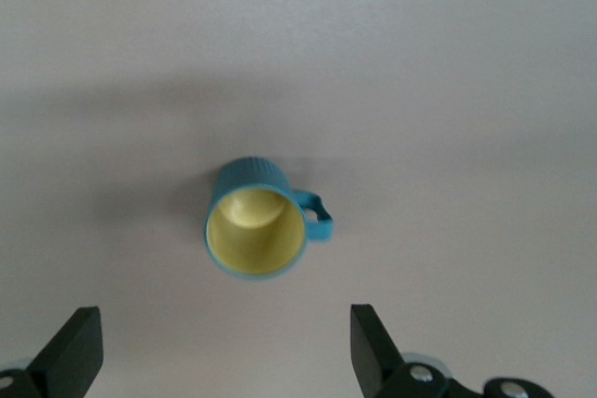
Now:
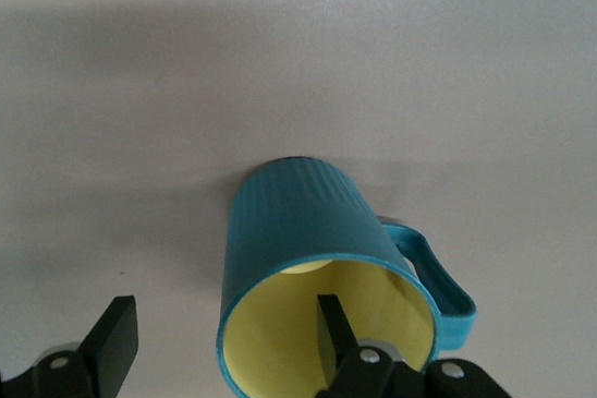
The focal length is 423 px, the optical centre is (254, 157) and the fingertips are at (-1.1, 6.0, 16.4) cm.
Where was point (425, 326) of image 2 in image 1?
[301, 223]
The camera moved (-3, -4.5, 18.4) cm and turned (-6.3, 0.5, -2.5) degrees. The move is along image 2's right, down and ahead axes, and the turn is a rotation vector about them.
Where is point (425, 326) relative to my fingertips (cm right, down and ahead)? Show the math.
In image 1: (301, 223)
Lens distortion: small
With the camera's turn undone = (301, 223) rotated by (6.3, -0.5, 2.5) degrees = (295, 178)
Disparity in y = 178 - 326 = -148 px
Pixels from centre = 178 - 157 = 21 px
Depth = (focal length * move down - pixels from centre * move ahead) / disparity = (423 * (-4.5) - 21 * 18.4) / (-148) = (-1903.5 - 386.4) / (-148) = -2289.9 / (-148) = 15.5 cm
Right of the camera = (x - centre x) * depth / focal length = (425 - 254) * 15.5 / 423 = 6.3 cm
Down from the camera = (y - centre y) * depth / focal length = (326 - 157) * 15.5 / 423 = 6.2 cm
Offset = (right, down, depth) - fingertips = (6.3, 6.2, 15.5) - (-1.1, 6.0, 16.4) = (7.4, 0.2, -0.9) cm
Between the fingers? no
